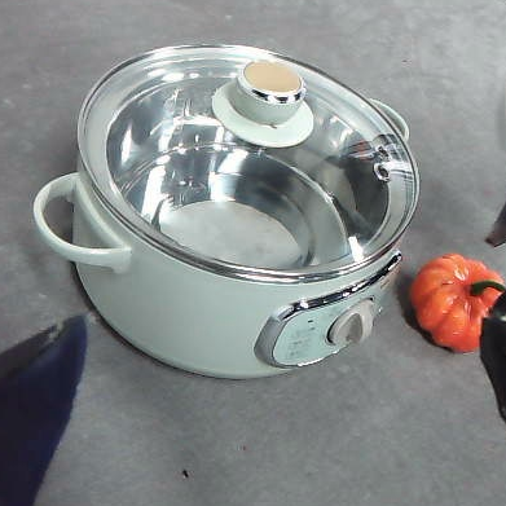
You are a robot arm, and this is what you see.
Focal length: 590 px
### How much reach is still needed along the approach axis to get level with the pot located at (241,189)? Round it.
41 cm

### Left or right of the claw is the pumpkin?
right

### What side-to-side motion aligns the claw with the lid? Round it.
left: 2 cm

